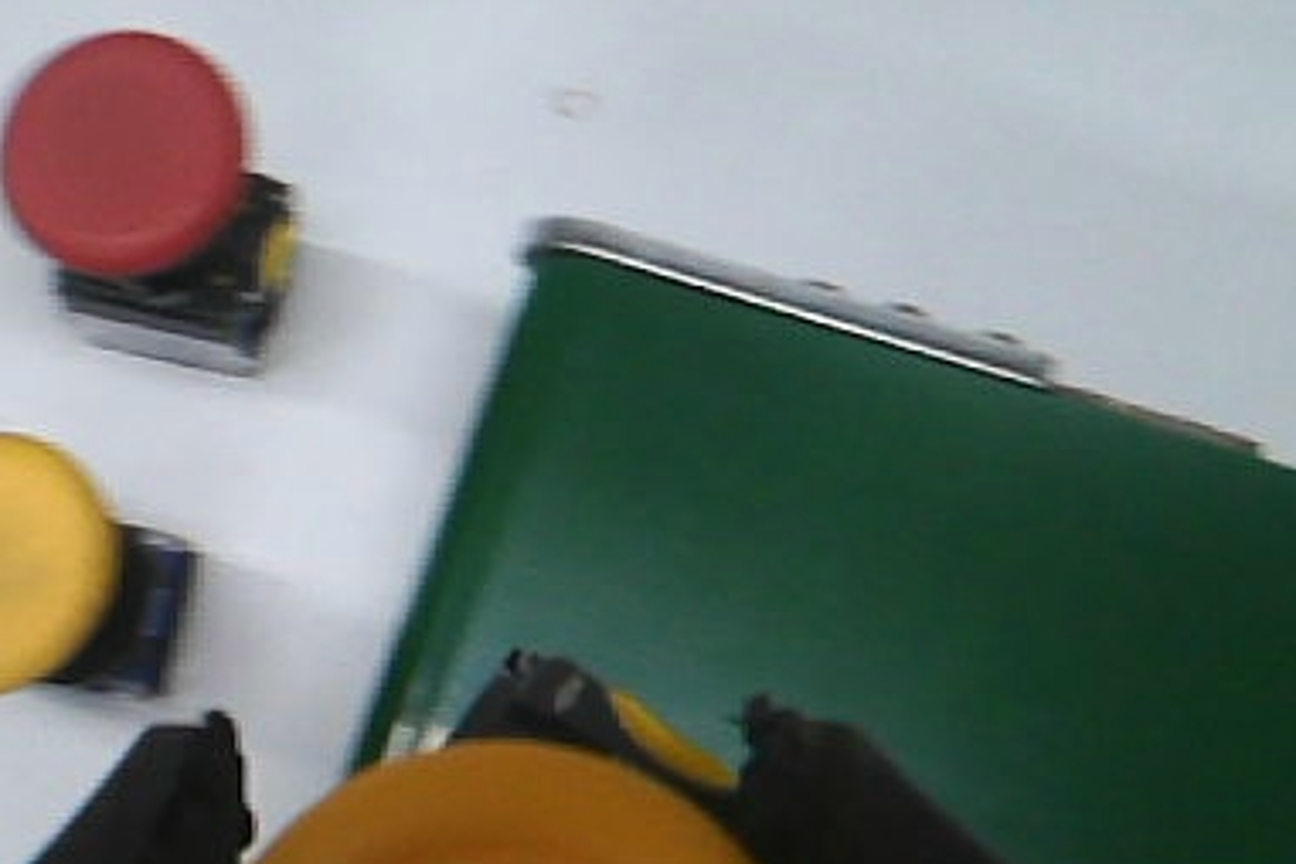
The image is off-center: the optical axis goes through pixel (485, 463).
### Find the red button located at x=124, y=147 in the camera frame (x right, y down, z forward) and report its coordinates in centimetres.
(-5.4, -4.6, 24.9)

